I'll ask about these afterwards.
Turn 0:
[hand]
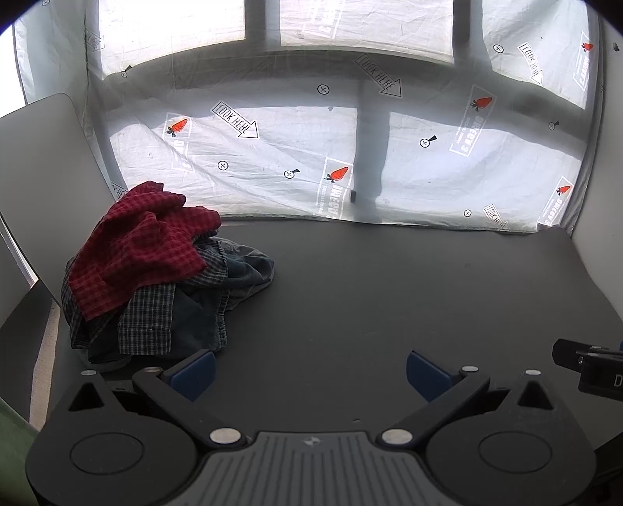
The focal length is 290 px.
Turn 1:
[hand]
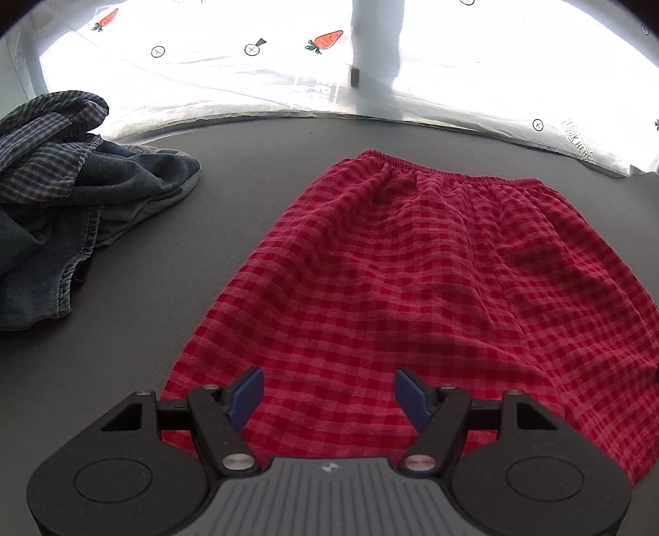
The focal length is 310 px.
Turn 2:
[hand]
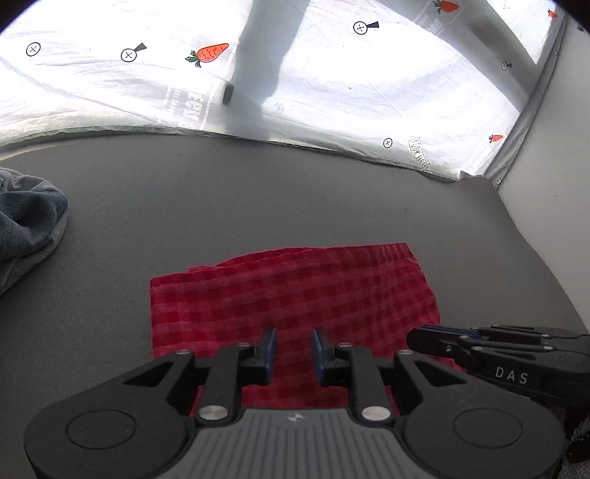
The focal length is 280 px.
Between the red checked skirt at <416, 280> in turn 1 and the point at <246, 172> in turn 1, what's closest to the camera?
the red checked skirt at <416, 280> in turn 1

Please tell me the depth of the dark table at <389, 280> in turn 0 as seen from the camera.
696mm

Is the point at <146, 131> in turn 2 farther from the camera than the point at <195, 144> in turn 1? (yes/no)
no

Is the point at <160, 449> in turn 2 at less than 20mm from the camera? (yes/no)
no

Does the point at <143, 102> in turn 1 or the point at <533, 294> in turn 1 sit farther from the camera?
the point at <143, 102> in turn 1

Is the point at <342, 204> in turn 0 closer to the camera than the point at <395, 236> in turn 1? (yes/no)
no

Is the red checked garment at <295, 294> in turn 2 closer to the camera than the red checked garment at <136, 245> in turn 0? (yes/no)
yes

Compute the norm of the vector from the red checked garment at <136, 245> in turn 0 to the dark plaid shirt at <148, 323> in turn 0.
130mm

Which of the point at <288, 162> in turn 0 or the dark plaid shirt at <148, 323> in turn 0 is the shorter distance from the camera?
the dark plaid shirt at <148, 323> in turn 0

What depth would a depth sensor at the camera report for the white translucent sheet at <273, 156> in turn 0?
756mm

